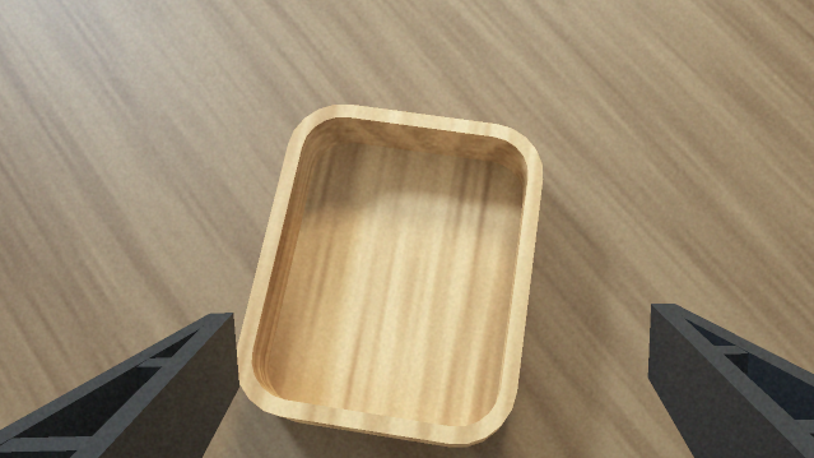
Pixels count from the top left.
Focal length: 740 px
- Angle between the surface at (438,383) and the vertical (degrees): 90
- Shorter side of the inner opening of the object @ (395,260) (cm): 5
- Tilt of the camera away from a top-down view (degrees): 19
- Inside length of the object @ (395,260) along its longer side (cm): 7
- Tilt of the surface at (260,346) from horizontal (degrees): 90
